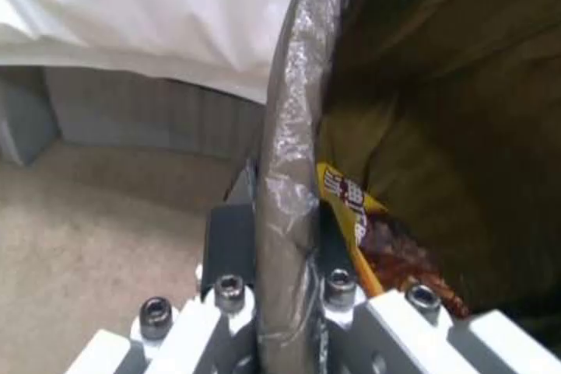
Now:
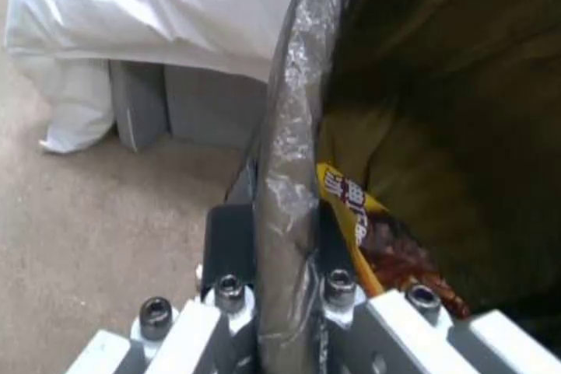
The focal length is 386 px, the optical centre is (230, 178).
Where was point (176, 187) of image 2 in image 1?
[68, 199]
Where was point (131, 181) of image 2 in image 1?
[15, 200]
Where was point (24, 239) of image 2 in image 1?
out of view
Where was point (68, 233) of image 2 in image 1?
out of view
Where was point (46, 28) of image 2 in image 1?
out of view
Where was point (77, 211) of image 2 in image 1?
out of view
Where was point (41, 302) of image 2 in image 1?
out of view
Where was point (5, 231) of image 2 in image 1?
out of view
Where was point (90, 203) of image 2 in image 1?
out of view
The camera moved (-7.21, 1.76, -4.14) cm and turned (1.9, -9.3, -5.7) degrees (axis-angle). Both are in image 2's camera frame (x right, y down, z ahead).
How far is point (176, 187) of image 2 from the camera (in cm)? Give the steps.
Match in image 1: (68, 199)
Lens distortion: small
Without the rotation = (68, 199) rotated by (-1.9, 9.3, 5.7) degrees = (135, 198)
Shift in x = 135 - 176 = -41 px
Pixels from centre = 135 - 230 = -95 px
Depth = (focal length · move right - pixels from centre · move ahead) / shift = (386 · (-7.21) - (-95) · (-4.14)) / (-41) = (-2783.06 - 393.3) / (-41) = -3176.36 / (-41) = 77.5 cm
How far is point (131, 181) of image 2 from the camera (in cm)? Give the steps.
Match in image 1: (15, 200)
Lens distortion: small
Without the rotation = (15, 200) rotated by (-1.9, 9.3, 5.7) degrees = (89, 194)
Shift in x = 89 - 131 = -42 px
Pixels from centre = 89 - 230 = -141 px
Depth = (focal length · move right - pixels from centre · move ahead) / shift = (386 · (-7.21) - (-141) · (-4.14)) / (-42) = (-2783.06 - 583.74) / (-42) = -3366.8 / (-42) = 80.2 cm
